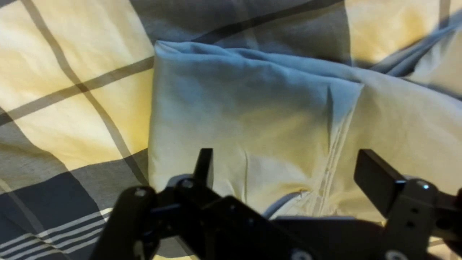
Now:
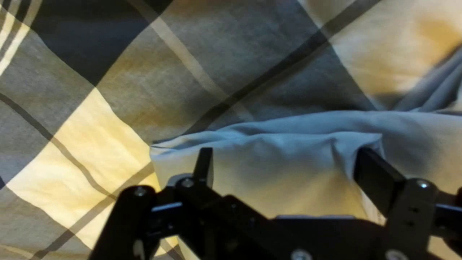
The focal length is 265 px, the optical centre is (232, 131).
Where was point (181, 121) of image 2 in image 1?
[193, 27]
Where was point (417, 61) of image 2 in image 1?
[394, 40]
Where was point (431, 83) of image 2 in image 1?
[395, 61]
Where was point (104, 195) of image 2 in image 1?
[72, 83]
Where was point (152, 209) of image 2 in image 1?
on the gripper
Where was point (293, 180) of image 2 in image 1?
[283, 106]
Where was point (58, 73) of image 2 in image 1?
out of view
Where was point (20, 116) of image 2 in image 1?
out of view
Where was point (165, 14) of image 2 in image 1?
out of view
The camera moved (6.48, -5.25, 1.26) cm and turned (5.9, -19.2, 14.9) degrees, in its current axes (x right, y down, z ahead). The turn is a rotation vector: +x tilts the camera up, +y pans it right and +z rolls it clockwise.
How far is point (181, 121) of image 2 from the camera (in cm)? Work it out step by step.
In image 1: (193, 27)
Lens distortion: small
With the camera's turn undone = (193, 27) rotated by (-5.9, 19.2, -14.9) degrees = (260, 60)
Parallax in x = 260 - 181 = 79 px
Pixels from centre = 260 - 232 = 28 px
Depth = (focal length * move right - pixels from centre * move ahead) / parallax = (265 * 6.48 - 28 * 1.26) / 79 = (1717.2 - 35.28) / 79 = 1681.92 / 79 = 21.3 cm
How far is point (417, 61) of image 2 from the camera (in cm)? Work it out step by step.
In image 1: (394, 40)
Lens distortion: small
With the camera's turn undone = (394, 40) rotated by (-5.9, 19.2, -14.9) degrees = (502, -14)
Parallax in x = 502 - 417 = 85 px
Pixels from centre = 502 - 232 = 270 px
Depth = (focal length * move right - pixels from centre * move ahead) / parallax = (265 * 6.48 - 270 * 1.26) / 85 = (1717.2 - 340.2) / 85 = 1377 / 85 = 16.2 cm
